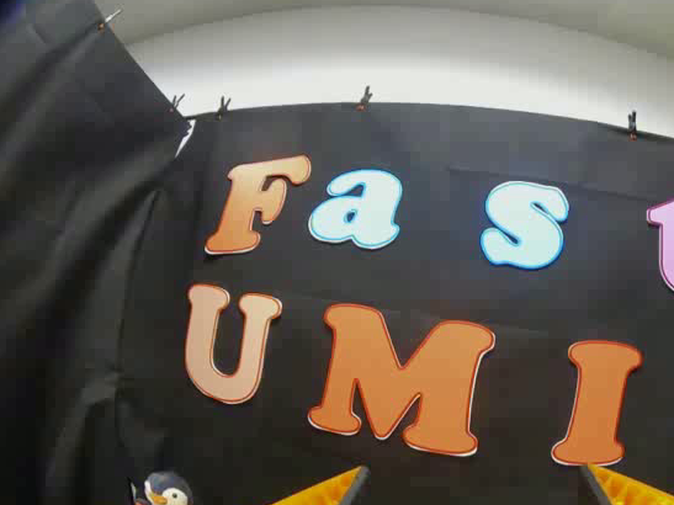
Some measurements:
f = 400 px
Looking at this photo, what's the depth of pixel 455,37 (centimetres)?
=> 172.8 cm
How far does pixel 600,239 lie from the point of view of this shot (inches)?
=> 32.0 in
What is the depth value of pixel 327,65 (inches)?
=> 70.5 in
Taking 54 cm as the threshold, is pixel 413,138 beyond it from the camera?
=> yes
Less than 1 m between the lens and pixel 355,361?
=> yes
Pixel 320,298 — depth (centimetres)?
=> 97.7 cm
